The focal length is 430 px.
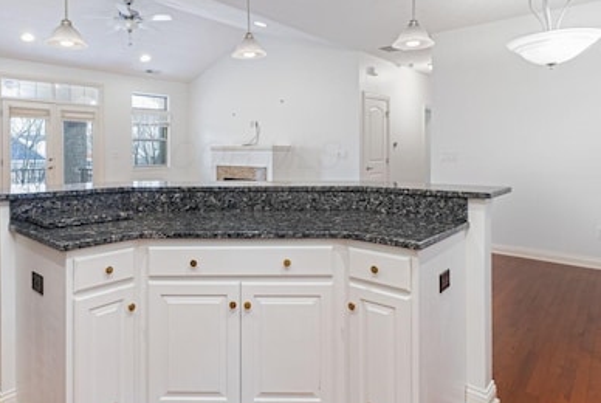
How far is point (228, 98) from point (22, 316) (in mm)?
6606

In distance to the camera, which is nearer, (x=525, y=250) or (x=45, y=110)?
(x=525, y=250)

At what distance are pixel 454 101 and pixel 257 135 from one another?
133 inches

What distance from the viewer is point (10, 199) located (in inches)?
70.5

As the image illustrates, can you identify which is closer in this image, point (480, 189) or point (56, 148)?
point (480, 189)

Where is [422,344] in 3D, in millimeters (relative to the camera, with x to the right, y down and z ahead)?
(438, 525, 1753)

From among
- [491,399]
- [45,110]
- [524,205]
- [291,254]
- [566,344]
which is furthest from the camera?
[45,110]

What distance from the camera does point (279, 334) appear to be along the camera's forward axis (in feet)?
6.15

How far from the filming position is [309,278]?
187 centimetres

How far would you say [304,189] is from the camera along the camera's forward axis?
2361mm

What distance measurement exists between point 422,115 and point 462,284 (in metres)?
7.06

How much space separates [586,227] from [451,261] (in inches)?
139

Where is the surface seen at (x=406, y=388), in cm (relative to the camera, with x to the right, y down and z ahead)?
(38, 69, 178)

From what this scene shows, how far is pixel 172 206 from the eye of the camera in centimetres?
226

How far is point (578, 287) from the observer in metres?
4.16

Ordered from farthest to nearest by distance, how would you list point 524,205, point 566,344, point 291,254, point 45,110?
point 45,110 → point 524,205 → point 566,344 → point 291,254

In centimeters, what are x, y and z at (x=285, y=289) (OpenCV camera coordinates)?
(-8, 36, 186)

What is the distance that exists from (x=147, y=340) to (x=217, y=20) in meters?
5.78

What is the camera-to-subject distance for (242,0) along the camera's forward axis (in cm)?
396

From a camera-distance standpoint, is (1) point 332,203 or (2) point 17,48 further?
(2) point 17,48

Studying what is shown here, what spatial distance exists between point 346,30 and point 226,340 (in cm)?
430

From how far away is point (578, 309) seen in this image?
3.64 metres

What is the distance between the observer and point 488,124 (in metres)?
5.16
